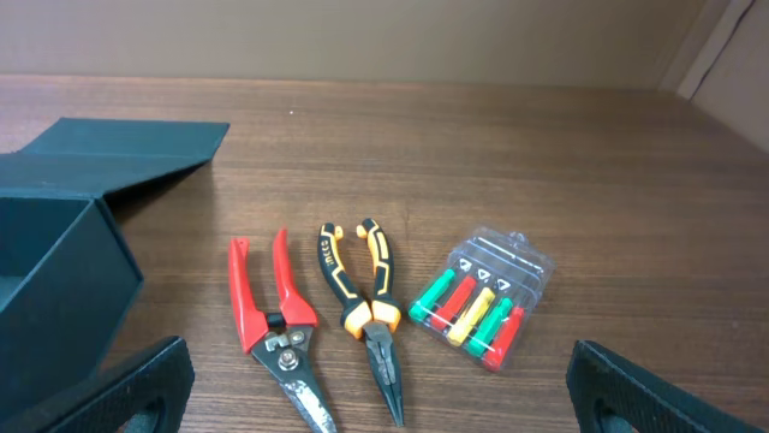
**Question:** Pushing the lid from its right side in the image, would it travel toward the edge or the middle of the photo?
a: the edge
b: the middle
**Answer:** a

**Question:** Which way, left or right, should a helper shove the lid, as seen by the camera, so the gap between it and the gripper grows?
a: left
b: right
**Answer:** a

